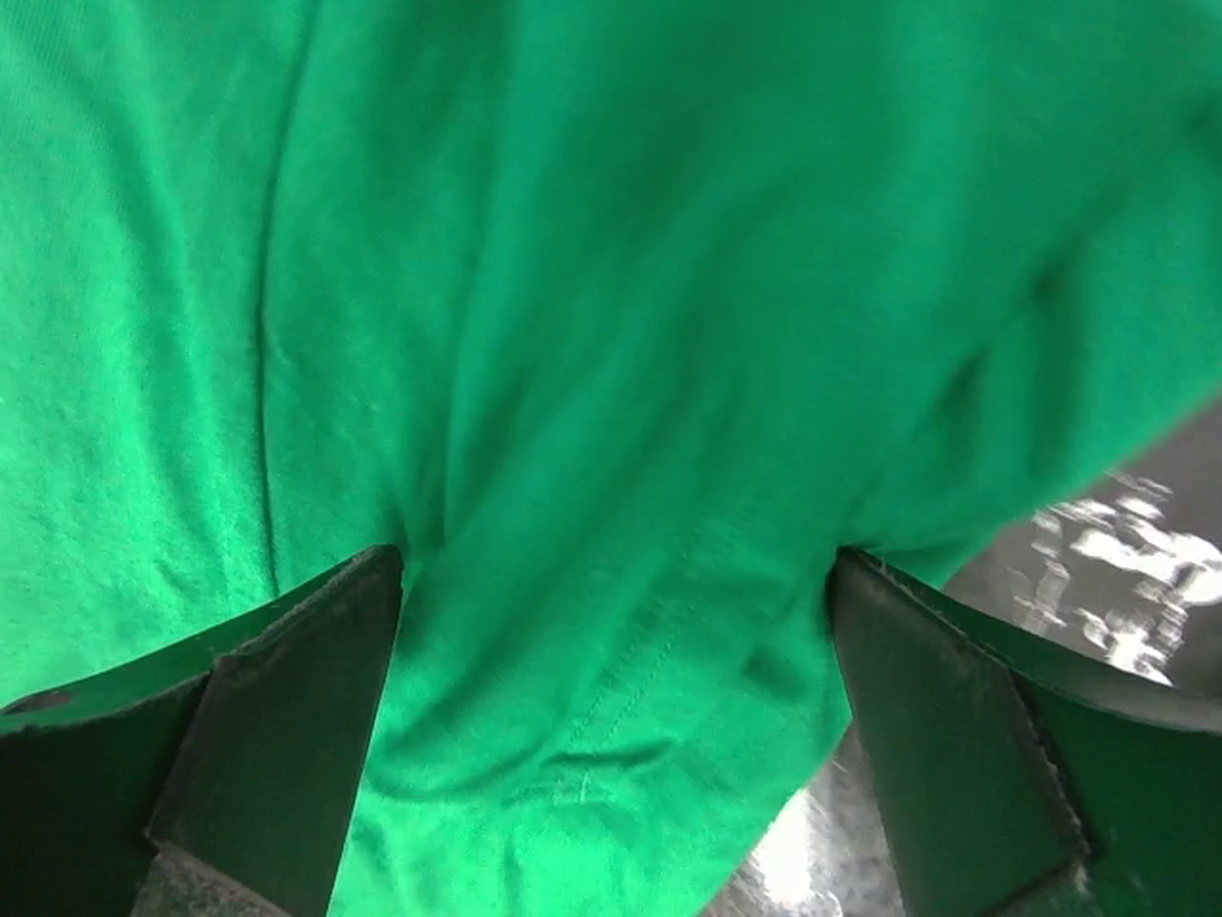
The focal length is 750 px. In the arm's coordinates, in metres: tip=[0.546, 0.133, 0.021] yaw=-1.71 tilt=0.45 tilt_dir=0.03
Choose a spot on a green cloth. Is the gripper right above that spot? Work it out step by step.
Green cloth: pixel (625, 306)
Going straight down, the gripper lands at: (609, 564)
Offset right in the picture ~ 0.003 m
Offset up in the picture ~ 0.050 m
Picture right, in the arm's axes = (cos(yaw), sin(yaw)) = (cos(-1.71), sin(-1.71)) = (-0.139, -0.990)
Picture up, in the arm's axes = (-sin(yaw), cos(yaw)) = (0.990, -0.139)
Move = offset right * picture right + offset up * picture up = 0.003 * (-0.139, -0.990) + 0.050 * (0.990, -0.139) = (0.049, -0.010) m
New position = tip + move = (0.546, 0.133) + (0.049, -0.010) = (0.595, 0.123) m
Distance to move = sqrt(0.049**2 + (-0.010)**2) = 0.050 m
Lined up (within 0.02 m)? 0.050 >= 0.02, so no
